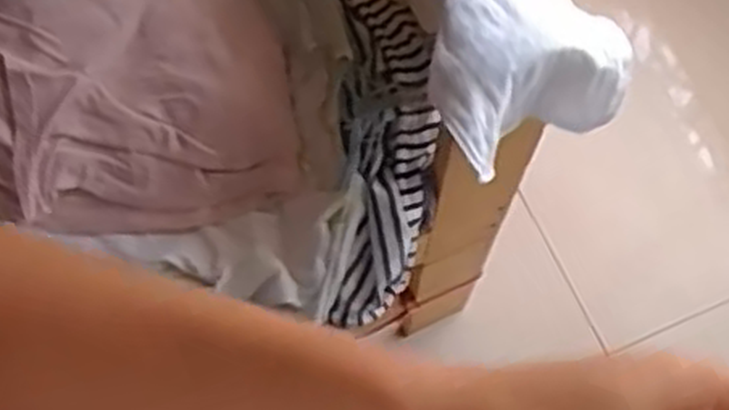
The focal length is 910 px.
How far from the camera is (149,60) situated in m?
0.84

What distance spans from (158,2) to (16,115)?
165 mm

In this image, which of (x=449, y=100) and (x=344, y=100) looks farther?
(x=344, y=100)

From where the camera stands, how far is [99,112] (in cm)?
81.0

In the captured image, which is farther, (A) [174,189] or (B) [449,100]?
(A) [174,189]

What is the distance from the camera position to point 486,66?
64.0cm

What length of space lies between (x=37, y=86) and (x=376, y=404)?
63.1 cm

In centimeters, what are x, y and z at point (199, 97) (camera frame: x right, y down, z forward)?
(-15.0, -9.7, 81.9)

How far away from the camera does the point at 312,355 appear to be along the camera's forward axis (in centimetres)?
27.5

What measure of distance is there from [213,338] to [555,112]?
472 mm

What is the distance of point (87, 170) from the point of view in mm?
832

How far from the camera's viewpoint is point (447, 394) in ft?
0.88

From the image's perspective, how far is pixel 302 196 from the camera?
2.685 ft

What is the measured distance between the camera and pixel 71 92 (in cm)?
80.0

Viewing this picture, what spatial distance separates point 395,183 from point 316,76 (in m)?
0.13

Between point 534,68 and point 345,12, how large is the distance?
0.935 ft

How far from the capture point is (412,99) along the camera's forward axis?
0.82 meters

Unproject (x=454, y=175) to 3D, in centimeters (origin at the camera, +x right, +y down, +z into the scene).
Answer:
(8.6, -2.9, 88.1)

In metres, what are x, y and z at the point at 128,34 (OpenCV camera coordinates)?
(-0.218, -0.156, 0.834)

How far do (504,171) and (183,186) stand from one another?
30.7cm
